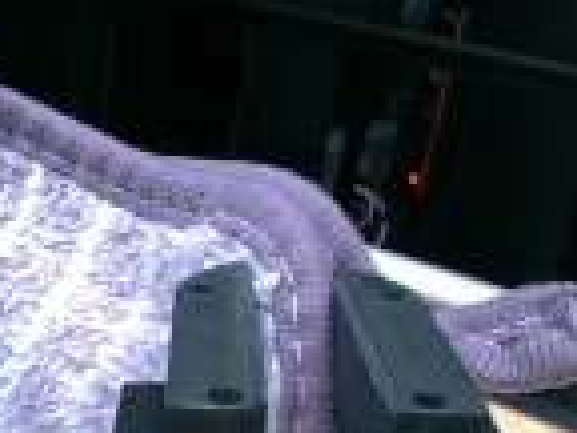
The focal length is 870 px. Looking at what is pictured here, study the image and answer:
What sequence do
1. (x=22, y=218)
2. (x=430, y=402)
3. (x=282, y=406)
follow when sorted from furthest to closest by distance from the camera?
(x=22, y=218) > (x=282, y=406) > (x=430, y=402)

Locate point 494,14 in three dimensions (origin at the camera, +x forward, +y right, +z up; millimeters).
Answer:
(1993, 443, 434)

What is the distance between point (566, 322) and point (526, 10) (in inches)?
71.77

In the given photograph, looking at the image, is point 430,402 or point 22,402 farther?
point 22,402

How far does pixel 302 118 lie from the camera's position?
1628 mm

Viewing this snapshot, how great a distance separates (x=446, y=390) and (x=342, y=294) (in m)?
0.024

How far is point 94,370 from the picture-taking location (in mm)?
103

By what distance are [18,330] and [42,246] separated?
0.017 metres

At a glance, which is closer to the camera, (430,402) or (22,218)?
(430,402)

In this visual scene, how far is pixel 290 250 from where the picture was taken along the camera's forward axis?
0.123m

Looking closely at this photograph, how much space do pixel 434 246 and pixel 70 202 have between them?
2094 mm

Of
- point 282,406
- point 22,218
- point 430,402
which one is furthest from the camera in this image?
point 22,218

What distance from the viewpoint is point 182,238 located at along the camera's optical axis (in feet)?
0.414

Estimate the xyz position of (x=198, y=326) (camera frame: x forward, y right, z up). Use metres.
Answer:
(0.090, -0.010, -0.012)

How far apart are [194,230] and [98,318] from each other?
0.024m

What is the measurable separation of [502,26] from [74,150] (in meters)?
1.898

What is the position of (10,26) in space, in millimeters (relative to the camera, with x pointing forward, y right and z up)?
(1503, -480, 325)

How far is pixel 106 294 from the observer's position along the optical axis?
0.374 feet

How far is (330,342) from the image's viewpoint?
108 millimetres

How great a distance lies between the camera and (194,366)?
0.081 meters

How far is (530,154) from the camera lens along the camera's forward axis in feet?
5.732

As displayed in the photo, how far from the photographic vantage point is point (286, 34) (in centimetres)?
131.8
